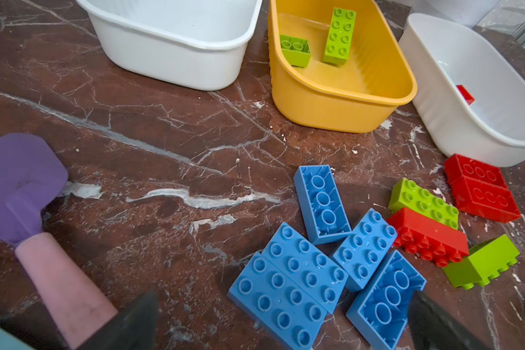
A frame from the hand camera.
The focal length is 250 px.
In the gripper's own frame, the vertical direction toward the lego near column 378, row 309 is down.
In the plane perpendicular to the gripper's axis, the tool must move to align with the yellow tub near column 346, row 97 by 0.066 m right and 0.032 m up.
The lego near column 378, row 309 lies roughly 0.132 m from the fingertips.
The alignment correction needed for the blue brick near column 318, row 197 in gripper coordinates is 0.036 m right and 0.039 m down.
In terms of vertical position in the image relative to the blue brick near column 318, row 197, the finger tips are further down.
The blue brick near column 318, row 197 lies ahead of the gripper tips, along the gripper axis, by 0.128 m.
